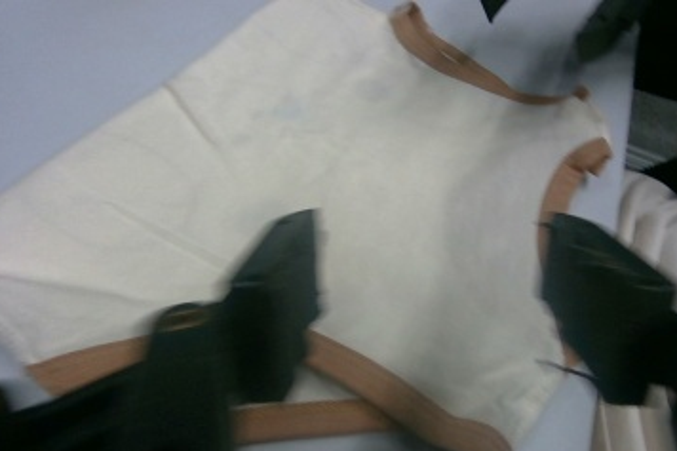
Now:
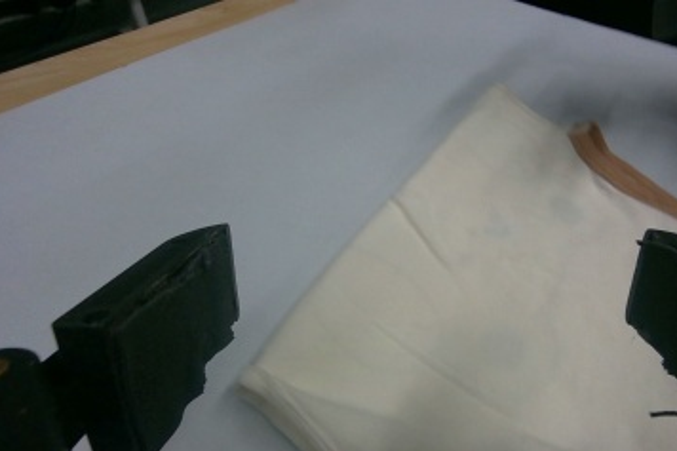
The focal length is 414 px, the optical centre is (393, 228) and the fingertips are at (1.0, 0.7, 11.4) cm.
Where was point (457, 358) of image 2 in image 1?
[204, 231]
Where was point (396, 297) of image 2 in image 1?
[145, 178]
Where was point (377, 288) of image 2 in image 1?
[123, 170]
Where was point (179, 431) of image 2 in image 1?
out of view
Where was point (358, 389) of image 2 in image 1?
[73, 267]
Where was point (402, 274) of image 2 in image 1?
[157, 156]
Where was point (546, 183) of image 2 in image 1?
[355, 66]
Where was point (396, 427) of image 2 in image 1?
[103, 297]
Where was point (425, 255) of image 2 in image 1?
[190, 137]
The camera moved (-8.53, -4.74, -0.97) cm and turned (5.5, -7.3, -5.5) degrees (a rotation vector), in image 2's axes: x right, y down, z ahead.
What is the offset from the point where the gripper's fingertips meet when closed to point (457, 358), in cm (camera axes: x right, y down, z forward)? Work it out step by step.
Match in image 1: (204, 231)
Lens distortion: small
Corrected for the turn = (204, 231) rotated by (-5.5, 7.3, 5.5) degrees = (263, 255)
Shift in x = 263 - 457 = -194 px
Pixels from centre = 263 - 393 = -130 px
Depth = (focal length × move right - pixels from centre × move ahead) / shift = (414 × (-8.53) - (-130) × (-0.97)) / (-194) = (-3531.42 - 126.1) / (-194) = -3657.52 / (-194) = 18.9 cm
Right of the camera = (x - centre x) × depth / focal length = (457 - 393) × 18.9 / 414 = 2.9 cm
Down from the camera = (y - centre y) × depth / focal length = (358 - 228) × 18.9 / 414 = 5.9 cm
From the fingertips = (right, down, depth) - fingertips = (2.9, 5.9, 18.9) - (1.0, 0.7, 11.4) = (1.9, 5.2, 7.5) cm
Is that point where the fingertips would close? no
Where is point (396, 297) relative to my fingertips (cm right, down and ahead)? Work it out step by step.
Match in image 1: (145, 178)
Lens distortion: small
Corrected for the turn = (145, 178) rotated by (-5.5, 7.3, 5.5) degrees = (217, 200)
Shift in x = 217 - 396 = -179 px
Pixels from centre = 217 - 393 = -176 px
Depth = (focal length × move right - pixels from centre × move ahead) / shift = (414 × (-8.53) - (-176) × (-0.97)) / (-179) = (-3531.42 - 170.72) / (-179) = -3702.14 / (-179) = 20.7 cm
Right of the camera = (x - centre x) × depth / focal length = (396 - 393) × 20.7 / 414 = 0.1 cm
Down from the camera = (y - centre y) × depth / focal length = (297 - 228) × 20.7 / 414 = 3.4 cm
From the fingertips = (right, down, depth) - fingertips = (0.1, 3.4, 20.7) - (1.0, 0.7, 11.4) = (-0.9, 2.7, 9.3) cm
Is that point where the fingertips would close? no
